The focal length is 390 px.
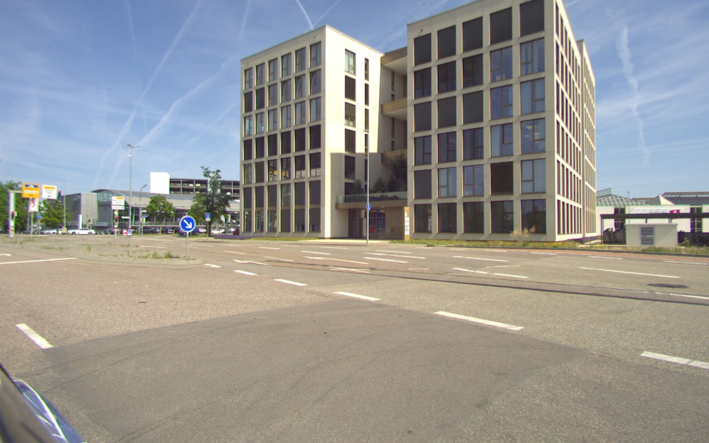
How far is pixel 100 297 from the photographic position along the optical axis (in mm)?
8466

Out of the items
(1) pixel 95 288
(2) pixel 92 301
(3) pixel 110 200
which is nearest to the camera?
(2) pixel 92 301

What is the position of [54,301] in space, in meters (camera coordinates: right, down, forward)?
(-6.87, 1.68, 8.06)

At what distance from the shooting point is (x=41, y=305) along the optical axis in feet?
25.1

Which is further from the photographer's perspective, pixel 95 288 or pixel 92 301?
pixel 95 288

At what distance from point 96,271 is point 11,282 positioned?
2790 mm

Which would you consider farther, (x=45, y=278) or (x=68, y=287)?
(x=45, y=278)

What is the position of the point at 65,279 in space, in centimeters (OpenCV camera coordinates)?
(-961, 177, 1168)

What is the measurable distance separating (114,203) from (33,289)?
180 ft

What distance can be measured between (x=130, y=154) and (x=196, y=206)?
1262 centimetres

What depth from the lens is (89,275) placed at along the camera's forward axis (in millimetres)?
12895

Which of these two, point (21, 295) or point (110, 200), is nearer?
point (21, 295)

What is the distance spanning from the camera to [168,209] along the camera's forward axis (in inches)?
2970

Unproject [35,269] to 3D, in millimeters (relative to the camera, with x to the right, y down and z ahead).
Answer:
(-13606, 1873, 15018)

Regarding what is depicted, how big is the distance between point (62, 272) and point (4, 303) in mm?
7069

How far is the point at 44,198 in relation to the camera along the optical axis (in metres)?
49.2

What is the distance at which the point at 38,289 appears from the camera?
9.78 m

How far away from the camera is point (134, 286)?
1022 centimetres

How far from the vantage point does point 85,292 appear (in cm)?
920

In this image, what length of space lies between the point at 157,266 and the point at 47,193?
48918 millimetres

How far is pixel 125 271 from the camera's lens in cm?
1402

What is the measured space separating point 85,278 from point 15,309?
5275 mm

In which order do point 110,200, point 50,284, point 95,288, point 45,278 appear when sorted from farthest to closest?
1. point 110,200
2. point 45,278
3. point 50,284
4. point 95,288
